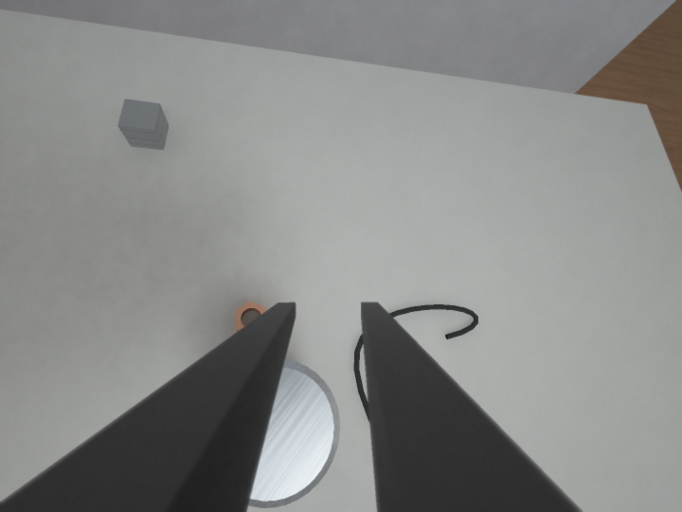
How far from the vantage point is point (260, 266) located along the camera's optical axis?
0.311 meters

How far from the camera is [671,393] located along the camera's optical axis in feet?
1.154

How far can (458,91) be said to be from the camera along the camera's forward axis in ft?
1.424

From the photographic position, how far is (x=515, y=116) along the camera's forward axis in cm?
44.0

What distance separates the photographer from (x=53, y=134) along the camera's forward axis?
313 mm

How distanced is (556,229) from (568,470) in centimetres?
24.6

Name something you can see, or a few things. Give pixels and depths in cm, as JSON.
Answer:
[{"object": "can", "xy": [296, 438], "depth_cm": 16.3}, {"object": "block", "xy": [143, 124], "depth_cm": 30.1}, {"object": "nut", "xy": [244, 310], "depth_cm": 28.3}]

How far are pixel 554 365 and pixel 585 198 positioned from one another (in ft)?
0.713

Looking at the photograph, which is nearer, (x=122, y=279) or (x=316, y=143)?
(x=122, y=279)

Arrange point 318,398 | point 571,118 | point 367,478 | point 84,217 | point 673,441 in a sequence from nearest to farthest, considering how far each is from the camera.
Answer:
point 318,398 → point 367,478 → point 84,217 → point 673,441 → point 571,118

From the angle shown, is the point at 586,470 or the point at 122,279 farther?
the point at 586,470

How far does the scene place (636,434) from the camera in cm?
33.0

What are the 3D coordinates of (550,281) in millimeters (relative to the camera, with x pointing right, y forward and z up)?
(230, 368, -27)

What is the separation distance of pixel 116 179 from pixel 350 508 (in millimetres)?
348

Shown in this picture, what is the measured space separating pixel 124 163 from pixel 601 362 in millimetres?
514

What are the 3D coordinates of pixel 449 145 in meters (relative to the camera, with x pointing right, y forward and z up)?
(0.130, 0.402, 0.132)

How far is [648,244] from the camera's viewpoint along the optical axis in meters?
0.413

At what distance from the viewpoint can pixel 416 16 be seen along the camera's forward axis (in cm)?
49.0
